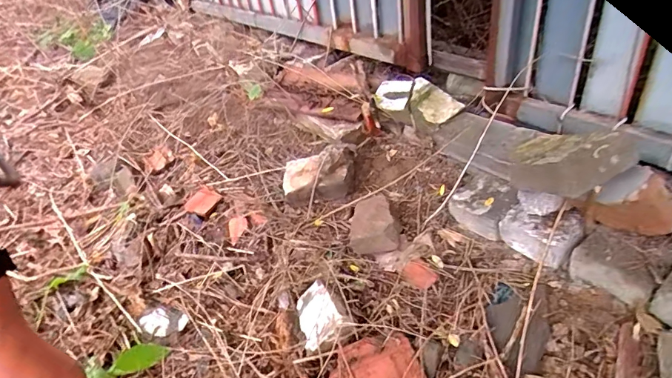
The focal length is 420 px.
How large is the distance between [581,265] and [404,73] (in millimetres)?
683

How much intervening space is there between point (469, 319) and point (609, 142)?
352mm

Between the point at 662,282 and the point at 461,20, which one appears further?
the point at 461,20

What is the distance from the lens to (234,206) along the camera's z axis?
1.096m

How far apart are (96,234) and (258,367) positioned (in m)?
0.664

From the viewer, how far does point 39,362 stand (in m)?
0.345

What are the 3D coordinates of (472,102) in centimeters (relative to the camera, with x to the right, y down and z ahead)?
(32.8, -20.8, 100.6)

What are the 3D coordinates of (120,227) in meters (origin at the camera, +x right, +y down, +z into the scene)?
(-0.577, 0.104, 1.119)

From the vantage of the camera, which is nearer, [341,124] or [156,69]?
[341,124]

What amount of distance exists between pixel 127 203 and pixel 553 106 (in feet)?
3.657

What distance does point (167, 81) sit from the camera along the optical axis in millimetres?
1724

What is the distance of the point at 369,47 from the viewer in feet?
3.877

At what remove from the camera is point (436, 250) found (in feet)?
2.739

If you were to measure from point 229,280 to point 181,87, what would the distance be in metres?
1.033

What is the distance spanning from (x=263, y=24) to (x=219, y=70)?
0.259 m

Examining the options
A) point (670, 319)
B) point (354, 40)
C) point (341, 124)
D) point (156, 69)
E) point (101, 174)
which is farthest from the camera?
point (156, 69)

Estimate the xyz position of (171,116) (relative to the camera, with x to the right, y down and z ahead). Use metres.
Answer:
(-0.562, -0.247, 1.428)

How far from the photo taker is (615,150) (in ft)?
1.830

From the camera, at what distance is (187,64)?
5.996 ft

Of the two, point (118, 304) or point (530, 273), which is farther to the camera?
point (118, 304)

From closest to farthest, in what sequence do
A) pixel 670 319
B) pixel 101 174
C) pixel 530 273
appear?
1. pixel 670 319
2. pixel 530 273
3. pixel 101 174

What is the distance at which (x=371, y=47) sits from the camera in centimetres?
116.6

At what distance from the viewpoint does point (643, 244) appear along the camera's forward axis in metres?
0.645
